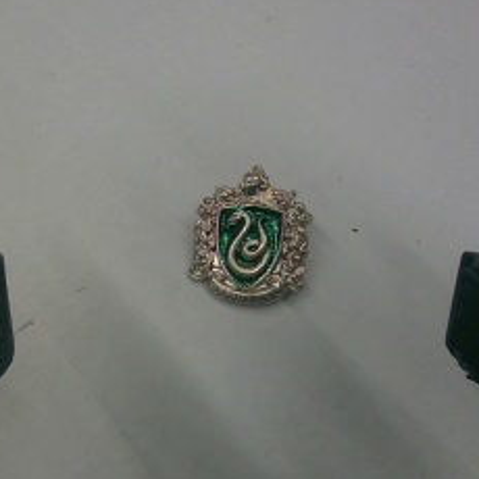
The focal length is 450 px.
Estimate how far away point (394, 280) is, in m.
0.13
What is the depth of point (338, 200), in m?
0.14
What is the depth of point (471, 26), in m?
0.17
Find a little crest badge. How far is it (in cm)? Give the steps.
Pixel: (253, 240)
Edges: (243, 303), (261, 167)
Span in the image = sqrt((261 - 243)**2 + (303 - 167)**2) = 137 px
True span ~ 4.0 cm
Distance from the camera = focal length * true span / span in the image = 450 * 4.0 / 137 = 13.1 cm
